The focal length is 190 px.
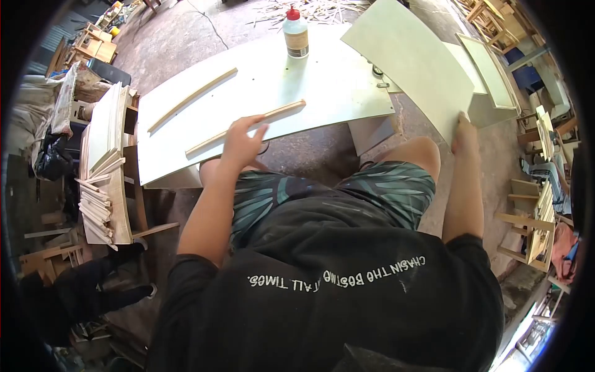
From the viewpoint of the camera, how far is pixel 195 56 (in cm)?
106.0

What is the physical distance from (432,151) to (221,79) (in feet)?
2.28

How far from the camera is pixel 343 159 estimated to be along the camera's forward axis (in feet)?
3.31

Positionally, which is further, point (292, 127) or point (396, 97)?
point (396, 97)

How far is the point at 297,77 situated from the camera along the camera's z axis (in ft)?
1.66

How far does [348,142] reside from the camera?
1.00 m

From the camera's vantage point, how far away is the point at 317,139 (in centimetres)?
100.7

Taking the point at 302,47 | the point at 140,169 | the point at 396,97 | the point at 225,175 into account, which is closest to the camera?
the point at 225,175

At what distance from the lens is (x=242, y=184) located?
49.3cm

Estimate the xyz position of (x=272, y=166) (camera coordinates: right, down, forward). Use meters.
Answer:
(-0.110, -0.141, 1.045)

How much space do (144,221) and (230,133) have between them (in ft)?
2.92

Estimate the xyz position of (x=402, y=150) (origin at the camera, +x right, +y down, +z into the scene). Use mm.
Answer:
(319, -122, 480)

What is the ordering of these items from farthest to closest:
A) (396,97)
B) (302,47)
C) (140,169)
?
(396,97)
(140,169)
(302,47)

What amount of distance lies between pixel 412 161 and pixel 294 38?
1.560 feet

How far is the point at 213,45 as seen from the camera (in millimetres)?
1047

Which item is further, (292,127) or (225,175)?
(292,127)

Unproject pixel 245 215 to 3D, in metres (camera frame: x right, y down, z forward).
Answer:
(-0.117, 0.057, 0.465)

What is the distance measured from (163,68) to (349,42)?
5.248 feet

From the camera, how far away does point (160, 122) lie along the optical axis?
22.07 inches

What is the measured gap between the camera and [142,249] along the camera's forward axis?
117.5cm

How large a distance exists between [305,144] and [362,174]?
569 mm

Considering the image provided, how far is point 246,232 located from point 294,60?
52.8 cm
